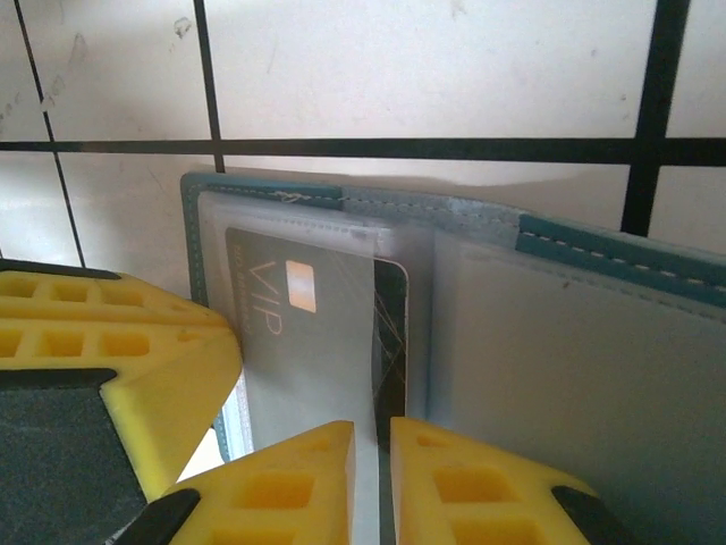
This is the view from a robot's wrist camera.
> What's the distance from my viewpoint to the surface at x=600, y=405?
6.9 cm
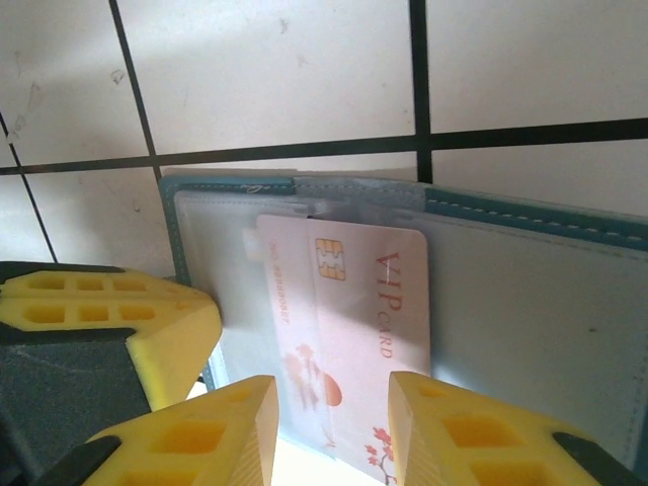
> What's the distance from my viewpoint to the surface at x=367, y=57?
9.7 cm
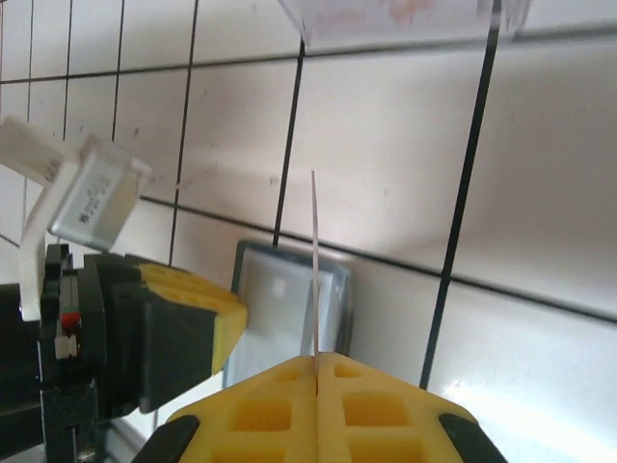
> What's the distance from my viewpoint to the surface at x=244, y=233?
24.1 cm
